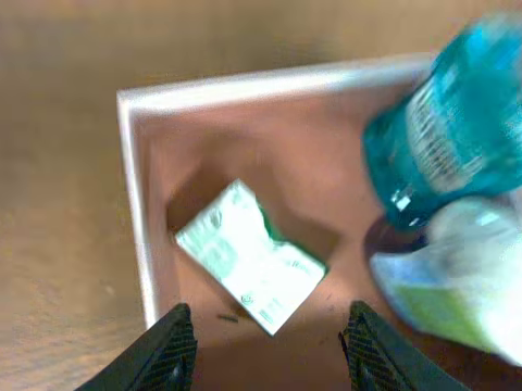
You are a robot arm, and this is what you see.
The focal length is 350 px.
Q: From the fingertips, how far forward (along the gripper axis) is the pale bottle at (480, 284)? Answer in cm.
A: Close to 4.9 cm.
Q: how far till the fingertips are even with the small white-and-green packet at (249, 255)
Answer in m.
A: Looks like 0.110 m.
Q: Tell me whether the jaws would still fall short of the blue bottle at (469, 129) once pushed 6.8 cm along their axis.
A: Yes.
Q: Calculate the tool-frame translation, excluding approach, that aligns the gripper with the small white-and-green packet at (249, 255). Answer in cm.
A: The gripper should go 1.5 cm left and 5.7 cm down.
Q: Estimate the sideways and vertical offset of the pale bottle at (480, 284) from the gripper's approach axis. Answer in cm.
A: The sideways and vertical offset from the gripper's axis to the pale bottle at (480, 284) is 9.0 cm right and 2.8 cm down.
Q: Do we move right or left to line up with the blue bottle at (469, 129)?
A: Pretty sure it's right.
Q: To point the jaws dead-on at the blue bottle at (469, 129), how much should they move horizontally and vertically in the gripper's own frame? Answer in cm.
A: The sideways and vertical offset from the gripper's axis to the blue bottle at (469, 129) is 9.0 cm right and 2.9 cm up.
